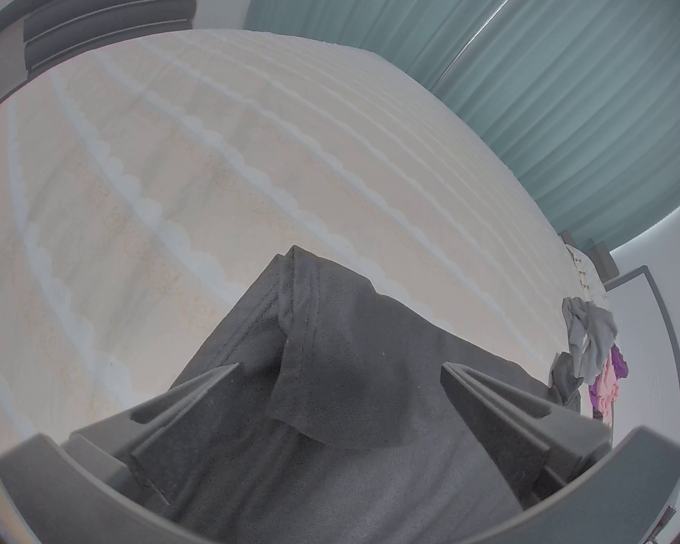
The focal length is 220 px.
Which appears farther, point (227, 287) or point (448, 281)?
point (448, 281)

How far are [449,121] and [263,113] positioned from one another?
71.4 centimetres

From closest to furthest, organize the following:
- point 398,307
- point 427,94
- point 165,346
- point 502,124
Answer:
point 165,346, point 398,307, point 427,94, point 502,124

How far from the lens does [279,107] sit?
205mm

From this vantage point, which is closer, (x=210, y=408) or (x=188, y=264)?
(x=210, y=408)

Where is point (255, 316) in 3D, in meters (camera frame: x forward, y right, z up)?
(0.112, -0.046, -0.024)

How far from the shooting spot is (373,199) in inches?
7.98

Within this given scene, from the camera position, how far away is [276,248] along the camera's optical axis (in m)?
0.14

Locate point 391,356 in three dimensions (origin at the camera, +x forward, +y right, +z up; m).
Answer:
(0.132, 0.033, -0.054)

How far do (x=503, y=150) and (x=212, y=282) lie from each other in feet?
5.25

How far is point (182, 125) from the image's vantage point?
14.0 cm

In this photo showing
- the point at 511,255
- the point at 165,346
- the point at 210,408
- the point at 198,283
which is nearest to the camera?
the point at 210,408

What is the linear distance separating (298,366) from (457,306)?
0.16m

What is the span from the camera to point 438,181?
0.29 metres

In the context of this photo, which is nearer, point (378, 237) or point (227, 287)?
point (227, 287)

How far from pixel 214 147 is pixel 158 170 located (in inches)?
1.94

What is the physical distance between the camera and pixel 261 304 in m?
0.12

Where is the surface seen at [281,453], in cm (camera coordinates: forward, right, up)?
(8.9, -3.0, -9.2)

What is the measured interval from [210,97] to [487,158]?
829 mm

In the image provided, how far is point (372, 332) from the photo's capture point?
0.438ft

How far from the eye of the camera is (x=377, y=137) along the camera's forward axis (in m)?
0.27

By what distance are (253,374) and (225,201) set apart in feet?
0.37

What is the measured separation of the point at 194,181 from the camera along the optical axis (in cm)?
12.9
